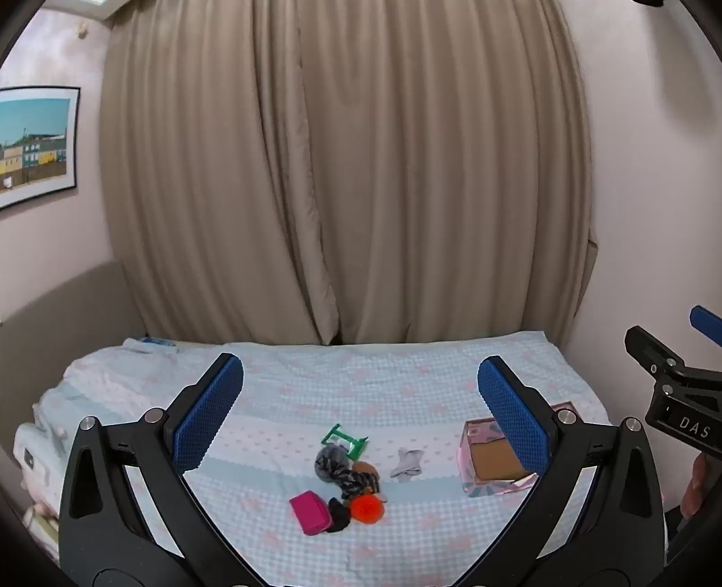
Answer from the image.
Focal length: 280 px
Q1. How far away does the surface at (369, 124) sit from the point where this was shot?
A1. It's about 32.0 inches away.

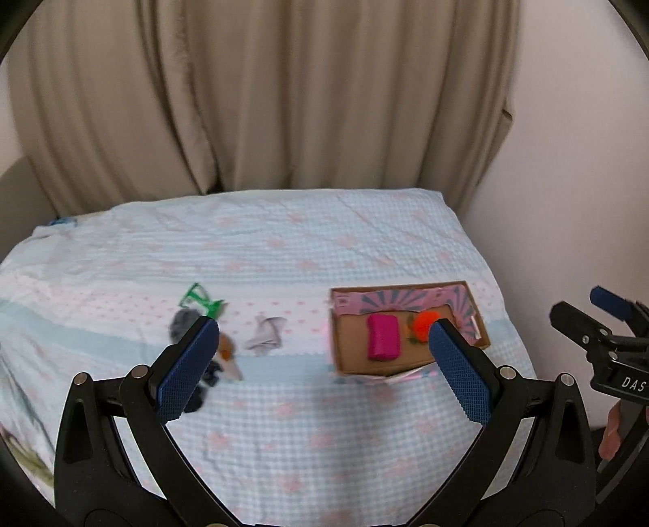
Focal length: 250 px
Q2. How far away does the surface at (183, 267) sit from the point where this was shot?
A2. It's about 24.0 inches away.

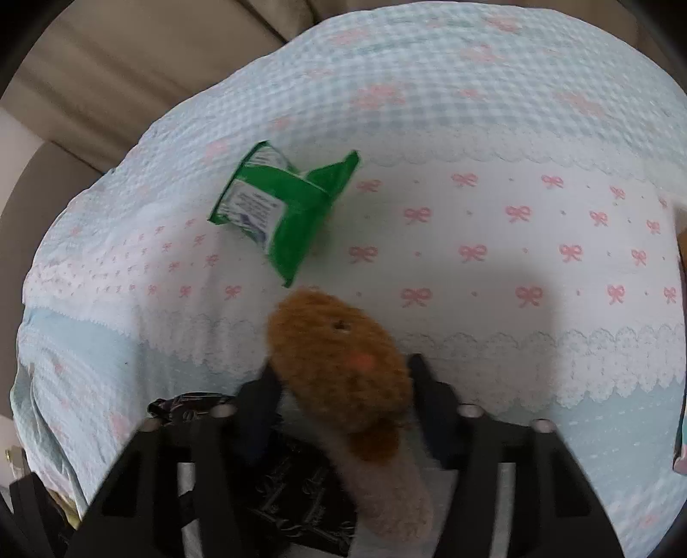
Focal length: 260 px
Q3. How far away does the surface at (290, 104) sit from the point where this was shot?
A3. It's about 8.8 inches away.

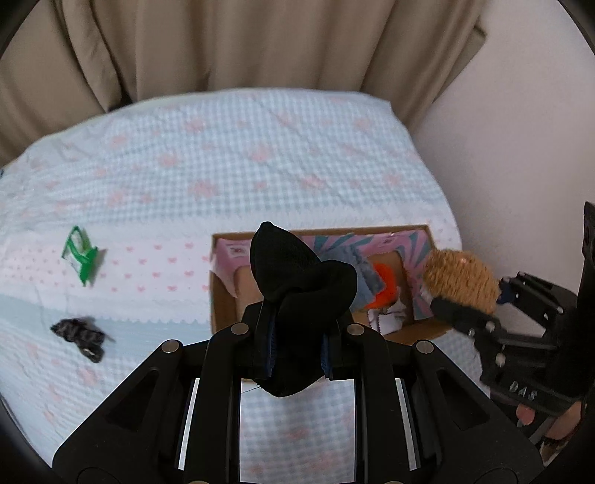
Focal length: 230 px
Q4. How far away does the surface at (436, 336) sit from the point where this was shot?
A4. It's about 9.4 inches away.

